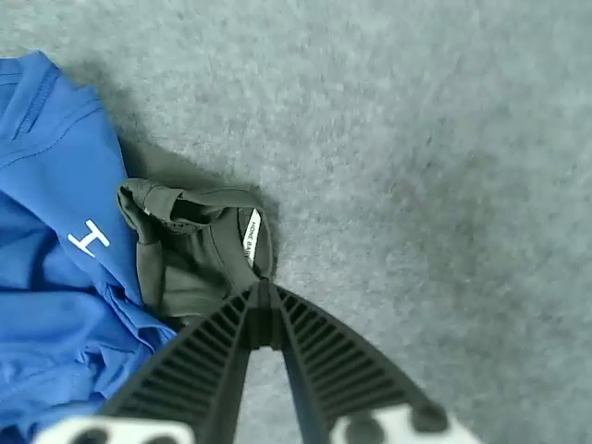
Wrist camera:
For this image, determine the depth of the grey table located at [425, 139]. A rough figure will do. The depth is 31 centimeters.
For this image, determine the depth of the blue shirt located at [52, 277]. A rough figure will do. The depth is 27 centimeters.
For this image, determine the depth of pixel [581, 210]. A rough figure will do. The depth is 29 centimeters.
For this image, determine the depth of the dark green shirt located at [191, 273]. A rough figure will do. The depth is 28 centimeters.
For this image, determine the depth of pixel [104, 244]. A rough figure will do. The depth is 26 centimeters.
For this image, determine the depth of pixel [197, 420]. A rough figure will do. The depth is 8 centimeters.
